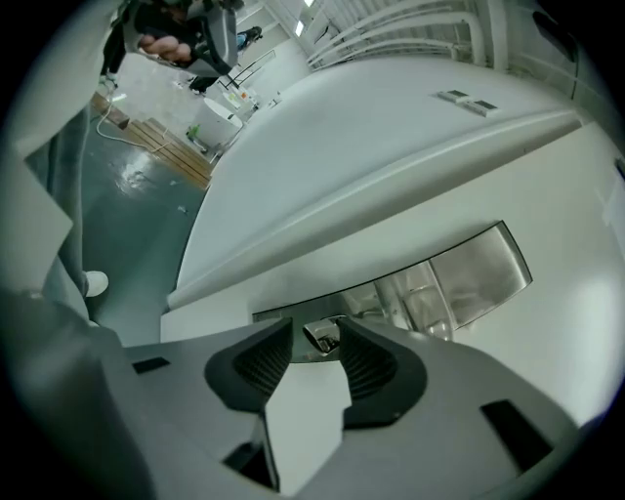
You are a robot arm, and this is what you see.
As for pixel x=412, y=180 and pixel x=283, y=170, the farther away is pixel x=283, y=170.
Pixel x=228, y=294 appears at a camera distance of 0.250m.
A straight line from pixel x=228, y=294 to pixel x=279, y=307 would be 0.138m long.
Pixel x=402, y=152 lies at a distance from pixel x=325, y=279 of about 0.281m.
Pixel x=248, y=177 lies at roughly 0.584m from the camera.
